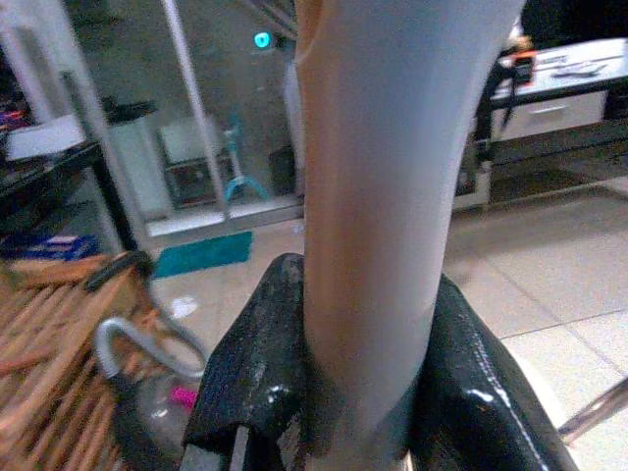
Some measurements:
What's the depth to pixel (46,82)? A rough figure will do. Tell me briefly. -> Roughly 130cm.
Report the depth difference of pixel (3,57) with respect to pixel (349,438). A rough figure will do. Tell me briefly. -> 113cm.
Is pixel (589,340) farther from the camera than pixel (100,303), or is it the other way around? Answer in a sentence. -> My answer is pixel (589,340).
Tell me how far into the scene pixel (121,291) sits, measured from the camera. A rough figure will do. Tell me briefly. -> Approximately 104cm.
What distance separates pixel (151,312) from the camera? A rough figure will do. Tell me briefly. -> Close to 110cm.
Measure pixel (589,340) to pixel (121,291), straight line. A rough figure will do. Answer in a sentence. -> It's about 125cm.
